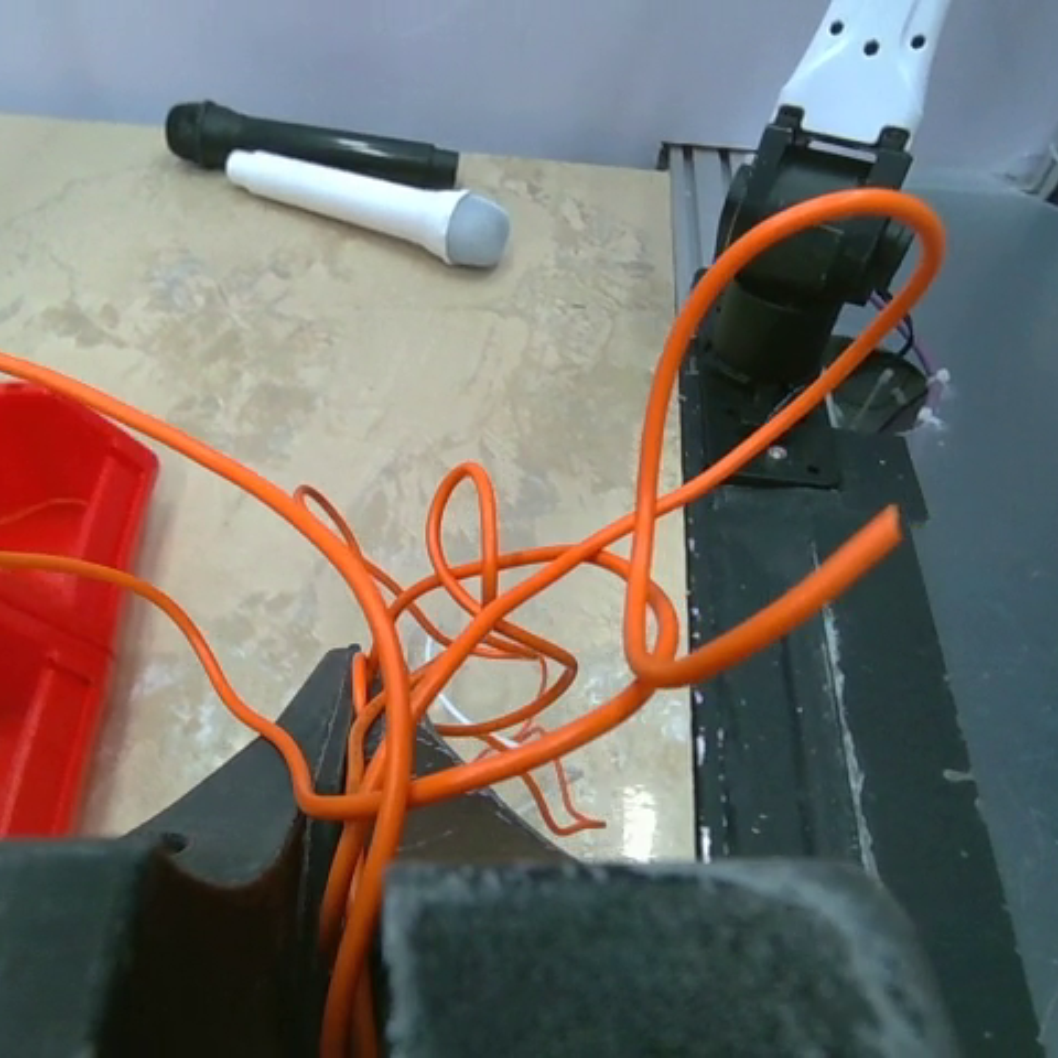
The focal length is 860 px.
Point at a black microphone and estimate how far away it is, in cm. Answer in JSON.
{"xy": [206, 131], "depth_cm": 66.8}
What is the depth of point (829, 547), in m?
0.43
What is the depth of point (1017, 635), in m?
0.40
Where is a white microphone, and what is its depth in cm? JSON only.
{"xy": [459, 225], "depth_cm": 57.3}
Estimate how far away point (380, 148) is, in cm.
66.1
